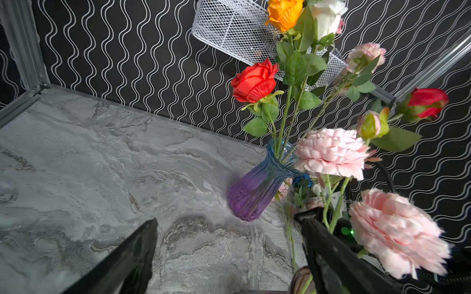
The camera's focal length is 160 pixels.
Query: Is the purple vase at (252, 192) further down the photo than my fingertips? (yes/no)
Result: no
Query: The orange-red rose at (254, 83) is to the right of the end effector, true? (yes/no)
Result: yes
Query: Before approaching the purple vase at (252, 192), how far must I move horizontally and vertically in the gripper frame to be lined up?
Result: right: 5.2 centimetres, down: 21.4 centimetres
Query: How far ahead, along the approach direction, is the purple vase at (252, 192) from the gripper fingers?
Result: 25.3 centimetres
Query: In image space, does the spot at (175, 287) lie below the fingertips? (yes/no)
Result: yes
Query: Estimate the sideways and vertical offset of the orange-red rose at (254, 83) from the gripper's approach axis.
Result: right: 3.4 centimetres, up: 4.5 centimetres
